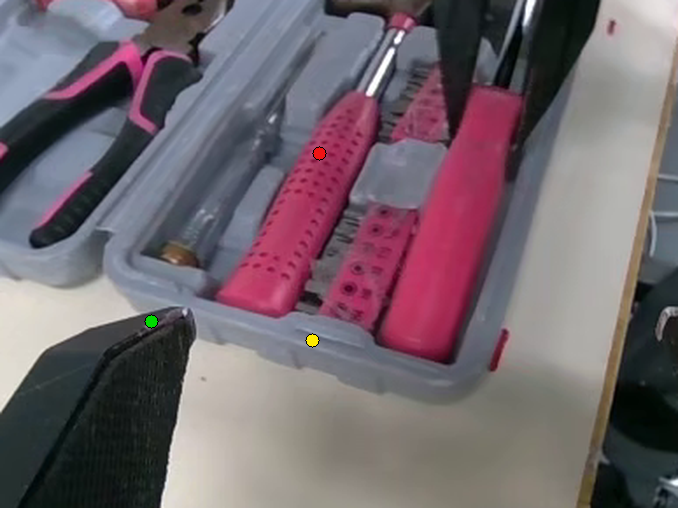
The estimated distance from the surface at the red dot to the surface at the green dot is 158 mm.
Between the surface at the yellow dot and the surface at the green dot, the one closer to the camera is the surface at the green dot.
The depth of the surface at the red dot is 239 mm.
